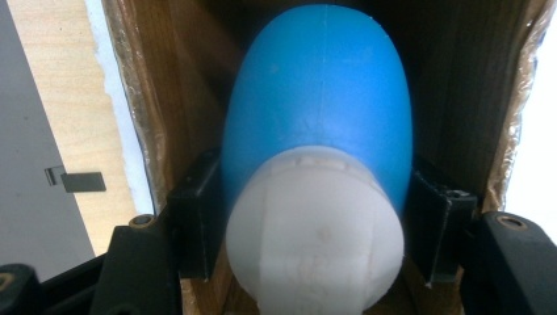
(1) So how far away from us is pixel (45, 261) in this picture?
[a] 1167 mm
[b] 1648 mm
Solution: a
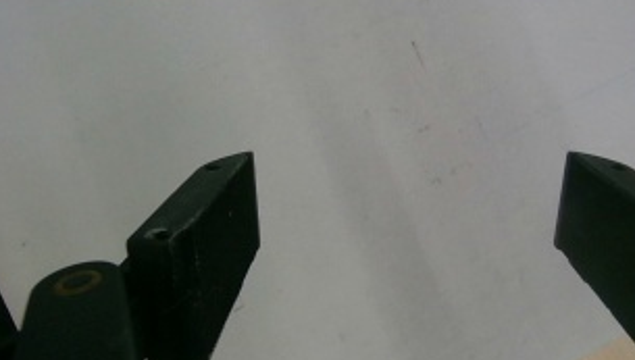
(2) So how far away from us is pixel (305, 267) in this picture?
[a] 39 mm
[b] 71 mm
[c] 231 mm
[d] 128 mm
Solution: c
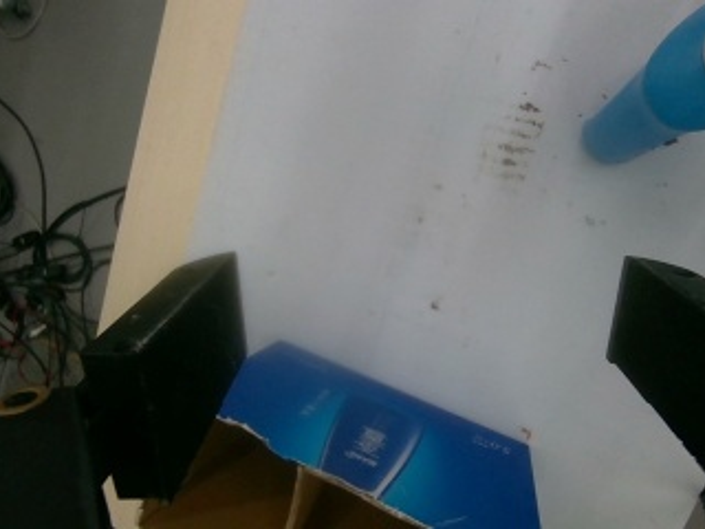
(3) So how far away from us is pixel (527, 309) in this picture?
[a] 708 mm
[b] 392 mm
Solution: b
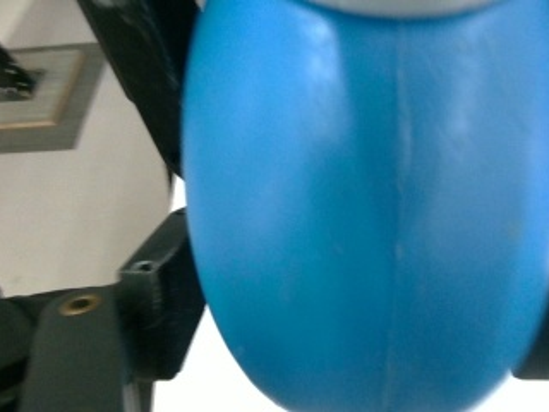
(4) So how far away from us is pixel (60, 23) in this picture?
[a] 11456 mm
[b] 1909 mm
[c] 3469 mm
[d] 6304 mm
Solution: b
